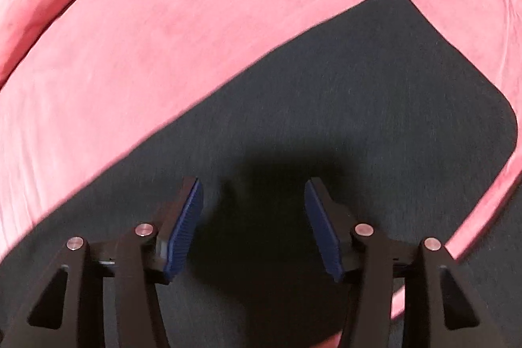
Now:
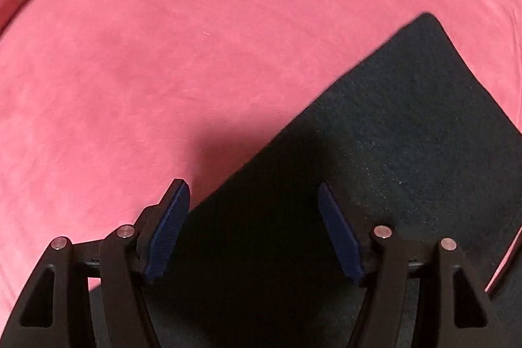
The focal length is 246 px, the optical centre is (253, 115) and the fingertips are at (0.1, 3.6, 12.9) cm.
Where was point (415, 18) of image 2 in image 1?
out of view
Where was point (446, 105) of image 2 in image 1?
[408, 53]
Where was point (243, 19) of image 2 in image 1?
out of view
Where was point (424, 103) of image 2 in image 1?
[386, 49]
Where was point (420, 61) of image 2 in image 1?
[384, 19]
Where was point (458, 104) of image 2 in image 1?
[420, 53]
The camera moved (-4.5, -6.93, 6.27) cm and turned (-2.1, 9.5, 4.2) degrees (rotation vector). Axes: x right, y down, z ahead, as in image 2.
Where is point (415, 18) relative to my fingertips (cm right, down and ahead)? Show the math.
Match in image 1: out of view, so can't triangulate
Estimated depth ≈ 18.5 cm
Right of the camera ≈ 15.6 cm
Down from the camera ≈ -9.3 cm
From the fingertips = (right, down, depth) - fingertips = (15.6, -9.3, 18.5) - (0.1, 3.6, 12.9) = (15.5, -12.9, 5.6) cm
If I closed now, would that point be between the fingertips? no
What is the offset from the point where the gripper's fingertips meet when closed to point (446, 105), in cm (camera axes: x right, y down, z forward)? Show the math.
Match in image 1: (408, 53)
Lens distortion: too large to triangulate
Estimated depth ≈ 14.5 cm
Right of the camera ≈ 14.8 cm
Down from the camera ≈ -0.7 cm
From the fingertips = (right, down, depth) - fingertips = (14.8, -0.7, 14.5) - (0.1, 3.6, 12.9) = (14.7, -4.3, 1.6) cm
If I closed now, would that point be between the fingertips? no
